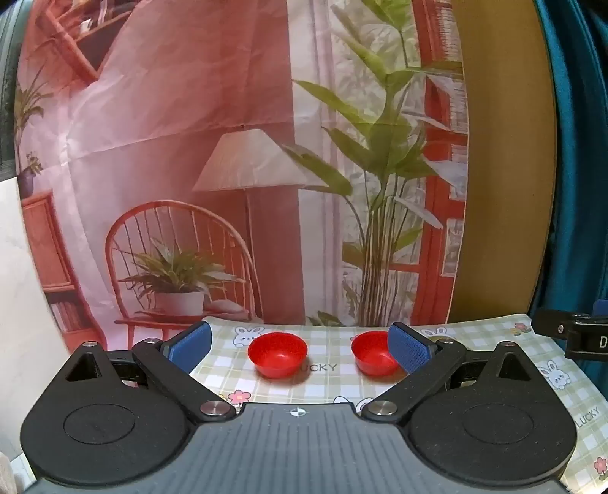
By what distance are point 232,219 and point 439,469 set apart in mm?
624

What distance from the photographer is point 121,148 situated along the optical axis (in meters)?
0.536

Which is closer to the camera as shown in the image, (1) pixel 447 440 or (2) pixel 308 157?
(1) pixel 447 440

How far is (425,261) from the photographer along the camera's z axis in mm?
657

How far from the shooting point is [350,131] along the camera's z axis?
0.545 m

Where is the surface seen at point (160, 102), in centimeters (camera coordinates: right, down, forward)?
(-30.4, -33.0, 50.3)

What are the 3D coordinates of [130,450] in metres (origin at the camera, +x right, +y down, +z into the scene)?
(-0.035, 0.040, 0.040)

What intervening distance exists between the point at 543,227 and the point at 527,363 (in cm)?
81.7

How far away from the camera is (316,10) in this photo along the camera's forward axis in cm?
43.6

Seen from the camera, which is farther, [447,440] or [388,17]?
[388,17]

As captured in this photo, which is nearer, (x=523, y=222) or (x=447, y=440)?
(x=447, y=440)

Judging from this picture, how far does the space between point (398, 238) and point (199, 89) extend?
554mm

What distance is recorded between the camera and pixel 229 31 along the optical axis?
44.9 cm

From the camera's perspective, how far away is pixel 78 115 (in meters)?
0.491

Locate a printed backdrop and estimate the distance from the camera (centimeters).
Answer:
(228, 152), 55.6 centimeters

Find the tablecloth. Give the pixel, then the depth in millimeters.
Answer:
(327,384), 518 millimeters

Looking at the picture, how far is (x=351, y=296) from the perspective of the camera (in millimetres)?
718

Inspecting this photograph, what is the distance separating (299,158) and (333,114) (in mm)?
116

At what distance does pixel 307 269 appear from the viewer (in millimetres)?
688
